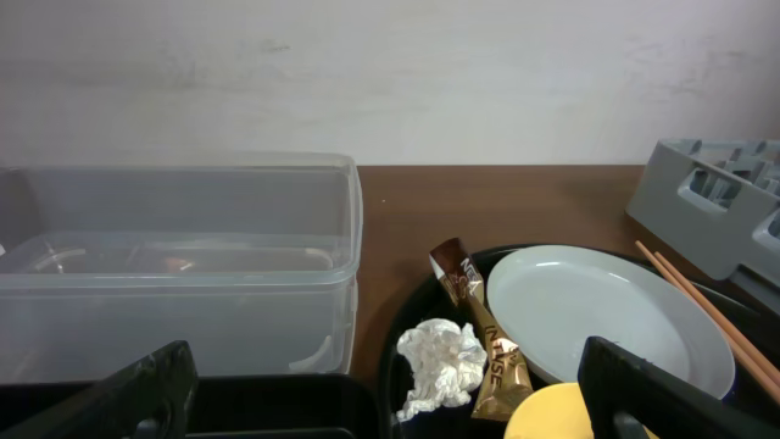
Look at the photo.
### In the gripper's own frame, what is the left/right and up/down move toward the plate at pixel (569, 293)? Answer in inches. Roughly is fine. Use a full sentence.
The gripper should go 7 inches to the right and 6 inches down.

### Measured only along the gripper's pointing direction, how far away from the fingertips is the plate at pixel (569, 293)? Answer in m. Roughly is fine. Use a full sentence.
To be level with the plate at pixel (569, 293), the gripper must still advance 0.24 meters.

